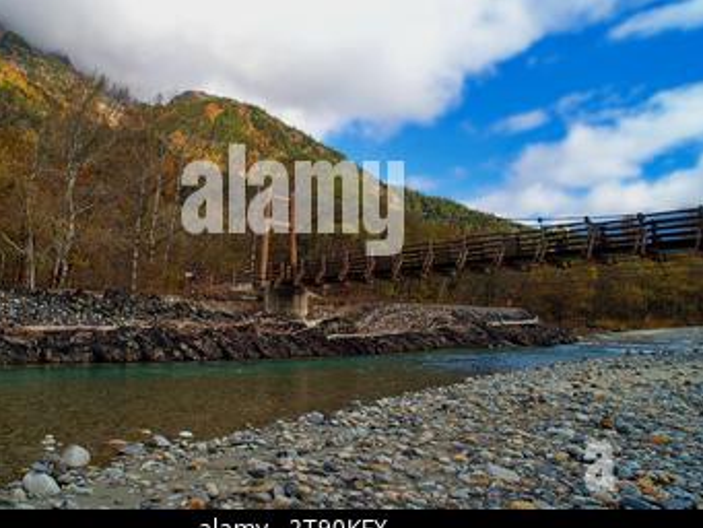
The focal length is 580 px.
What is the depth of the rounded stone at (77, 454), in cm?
654.1
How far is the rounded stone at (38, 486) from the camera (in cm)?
526.4
